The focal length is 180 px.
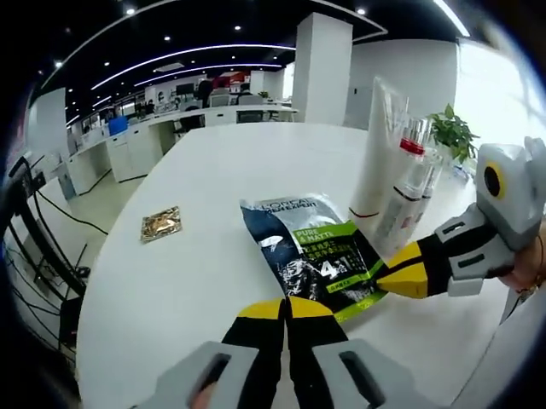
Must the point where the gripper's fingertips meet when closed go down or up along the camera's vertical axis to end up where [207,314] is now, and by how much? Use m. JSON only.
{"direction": "down", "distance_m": 0.036}

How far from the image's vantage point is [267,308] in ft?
0.283

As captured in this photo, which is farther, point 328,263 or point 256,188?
point 256,188

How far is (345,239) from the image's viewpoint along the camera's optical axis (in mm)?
165

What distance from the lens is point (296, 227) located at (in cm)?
17.1

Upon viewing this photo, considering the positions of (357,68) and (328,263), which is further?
(357,68)

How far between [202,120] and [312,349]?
310.6 centimetres

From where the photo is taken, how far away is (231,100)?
9.205 ft

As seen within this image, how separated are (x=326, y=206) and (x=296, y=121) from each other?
2735 millimetres

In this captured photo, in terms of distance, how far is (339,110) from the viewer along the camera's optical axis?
7.668 ft

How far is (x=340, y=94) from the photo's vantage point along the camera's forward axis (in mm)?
2169

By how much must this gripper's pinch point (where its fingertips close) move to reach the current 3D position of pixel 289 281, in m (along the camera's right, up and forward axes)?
(0.009, -0.001, 0.007)

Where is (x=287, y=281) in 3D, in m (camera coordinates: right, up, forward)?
(0.005, -0.051, 0.131)

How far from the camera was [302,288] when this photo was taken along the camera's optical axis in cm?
12.7

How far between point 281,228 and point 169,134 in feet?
9.946

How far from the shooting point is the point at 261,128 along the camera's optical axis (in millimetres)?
749

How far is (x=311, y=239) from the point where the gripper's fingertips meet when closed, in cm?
5.6

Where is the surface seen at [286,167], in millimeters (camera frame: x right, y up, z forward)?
(11, 102, 381)

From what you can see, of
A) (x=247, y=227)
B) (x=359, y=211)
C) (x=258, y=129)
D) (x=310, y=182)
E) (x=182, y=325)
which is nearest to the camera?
(x=182, y=325)

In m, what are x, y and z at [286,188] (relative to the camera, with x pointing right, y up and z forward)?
(0.009, 0.044, 0.305)

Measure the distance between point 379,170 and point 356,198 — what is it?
4.5 centimetres

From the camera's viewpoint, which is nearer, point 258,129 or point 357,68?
point 258,129

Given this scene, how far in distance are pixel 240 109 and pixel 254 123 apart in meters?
1.469

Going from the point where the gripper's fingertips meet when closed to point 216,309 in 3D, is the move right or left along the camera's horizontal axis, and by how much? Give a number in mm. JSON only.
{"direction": "left", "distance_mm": 54}

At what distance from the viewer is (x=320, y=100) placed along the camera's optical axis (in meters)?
2.197

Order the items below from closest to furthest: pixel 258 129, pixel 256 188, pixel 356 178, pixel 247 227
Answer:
pixel 247 227
pixel 256 188
pixel 356 178
pixel 258 129

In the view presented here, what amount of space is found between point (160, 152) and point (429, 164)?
2831 mm
